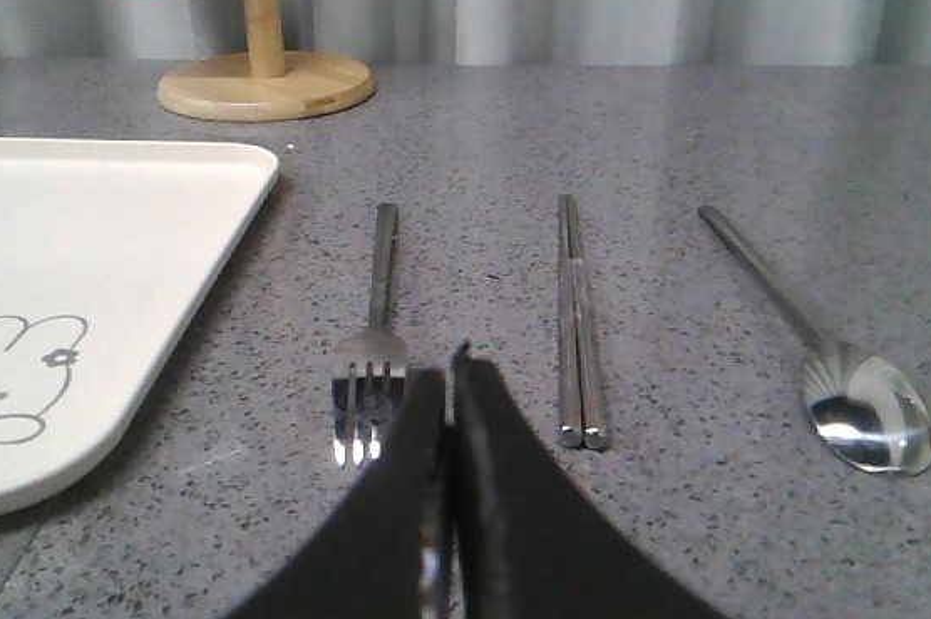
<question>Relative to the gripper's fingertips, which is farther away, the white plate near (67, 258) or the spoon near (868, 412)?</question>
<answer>white plate</answer>
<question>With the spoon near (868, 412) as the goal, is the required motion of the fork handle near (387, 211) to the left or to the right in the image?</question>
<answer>right</answer>
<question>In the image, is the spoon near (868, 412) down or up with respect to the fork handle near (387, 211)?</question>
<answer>down</answer>
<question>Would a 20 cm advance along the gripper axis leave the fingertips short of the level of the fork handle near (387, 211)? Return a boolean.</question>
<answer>True</answer>
